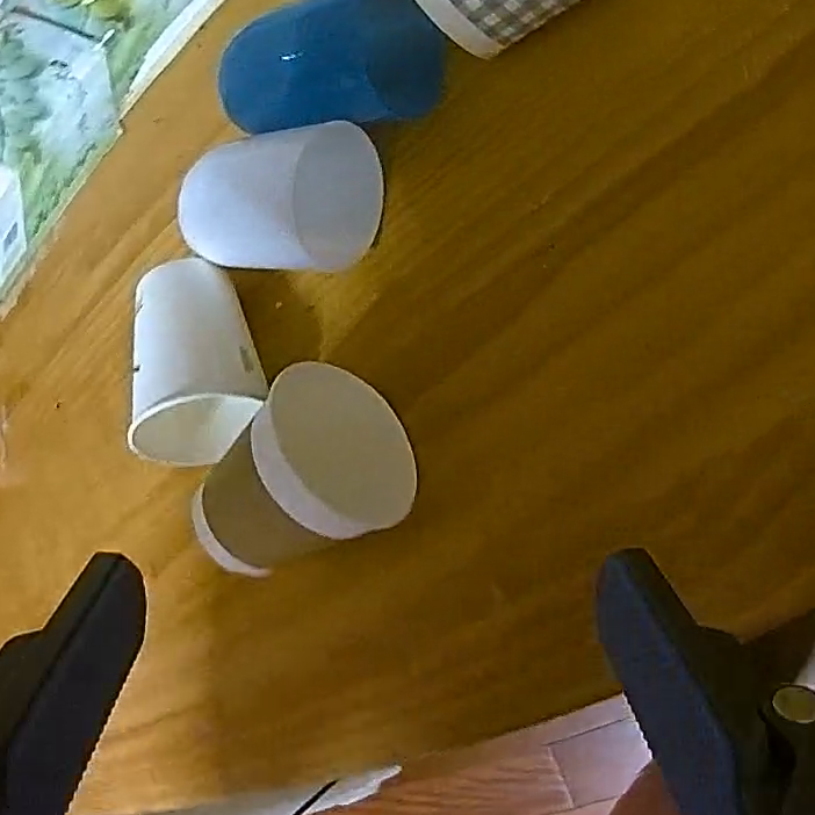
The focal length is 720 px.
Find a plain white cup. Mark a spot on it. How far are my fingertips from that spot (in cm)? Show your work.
Where the fingertips would meet: at (379, 567), depth ≈ 12.9 cm
Plain white cup: at (282, 201), depth ≈ 28.9 cm
Forward = object depth - fingertip depth = 28.9 - 12.9 = 16.0 cm
Right of the fingertips ≈ -3.9 cm
Down from the fingertips ≈ -10.6 cm
Distance = √(forward² + right² + down²) = √(16.0² + (-3.9)² + (-10.6)²) = 19.6 cm
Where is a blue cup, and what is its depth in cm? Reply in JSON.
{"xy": [329, 56], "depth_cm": 28.1}
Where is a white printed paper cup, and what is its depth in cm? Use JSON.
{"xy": [189, 363], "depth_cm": 31.4}
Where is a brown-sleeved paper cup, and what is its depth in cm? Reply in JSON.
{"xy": [311, 468], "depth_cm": 26.2}
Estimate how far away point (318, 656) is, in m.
0.33
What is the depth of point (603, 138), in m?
0.27
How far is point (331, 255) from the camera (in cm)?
30.8
